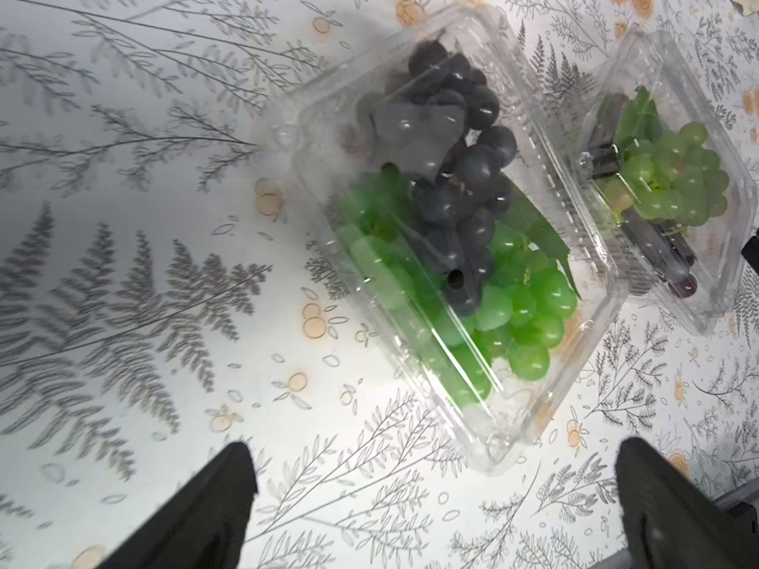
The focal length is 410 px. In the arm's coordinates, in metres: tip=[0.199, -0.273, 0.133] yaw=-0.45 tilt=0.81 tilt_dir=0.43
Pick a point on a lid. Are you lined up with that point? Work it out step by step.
Lid: pixel (667, 183)
Spot straight below the gripper: (289, 366)
Error right in the image ≈ 0.209 m
Error up in the image ≈ 0.092 m
Image right, in the arm's axes = (cos(yaw), sin(yaw)) = (cos(-0.45), sin(-0.45)) = (0.900, -0.435)
Image up, in the arm's axes = (-sin(yaw), cos(yaw)) = (0.435, 0.900)
Move = error right × image right + error up × image up = 0.209 × (0.900, -0.435) + 0.092 × (0.435, 0.900) = (0.228, -0.008) m
Target = tip + move = (0.199, -0.273) + (0.228, -0.008) = (0.427, -0.281) m
Length of the move = √(0.228² + (-0.008)²) = 0.228 m
Lined up (within 0.02 m)? 0.228 ≥ 0.02, so no
